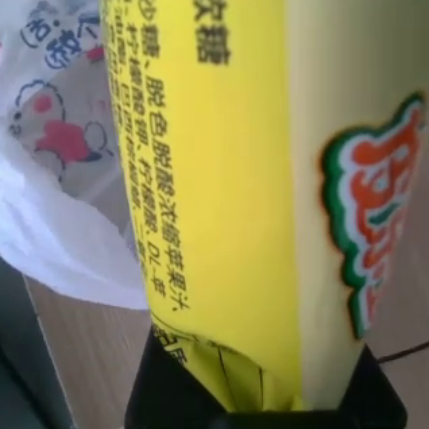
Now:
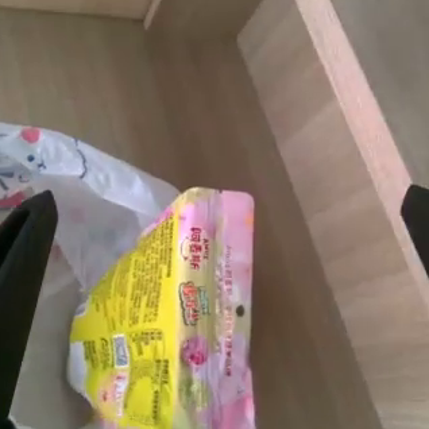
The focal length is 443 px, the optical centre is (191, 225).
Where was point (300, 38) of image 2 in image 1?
out of view
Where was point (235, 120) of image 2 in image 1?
out of view
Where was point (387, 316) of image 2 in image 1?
out of view
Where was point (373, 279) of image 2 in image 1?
out of view
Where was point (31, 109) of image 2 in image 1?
out of view
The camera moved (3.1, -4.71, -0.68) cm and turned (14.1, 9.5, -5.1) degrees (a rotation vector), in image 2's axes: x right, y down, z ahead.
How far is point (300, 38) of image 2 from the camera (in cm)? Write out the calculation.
Same point in image 1: out of view, so can't triangulate
Depth by eye ≈ 54.4 cm
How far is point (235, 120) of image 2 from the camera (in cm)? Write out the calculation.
Same point in image 1: out of view, so can't triangulate
Depth by eye ≈ 59.3 cm
